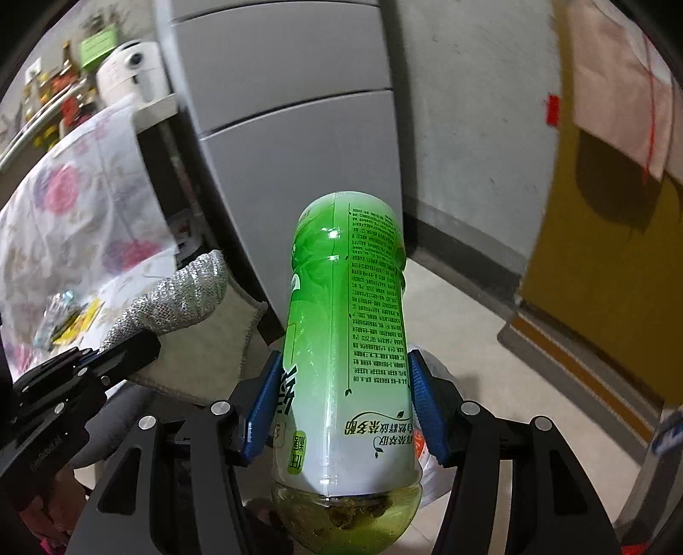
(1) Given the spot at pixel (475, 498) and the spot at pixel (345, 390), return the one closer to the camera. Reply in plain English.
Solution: The spot at pixel (475, 498) is closest.
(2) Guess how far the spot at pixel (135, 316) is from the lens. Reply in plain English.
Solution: Estimated at 0.103 metres.
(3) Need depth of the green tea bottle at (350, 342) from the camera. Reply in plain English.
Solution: It's about 0.100 metres away.
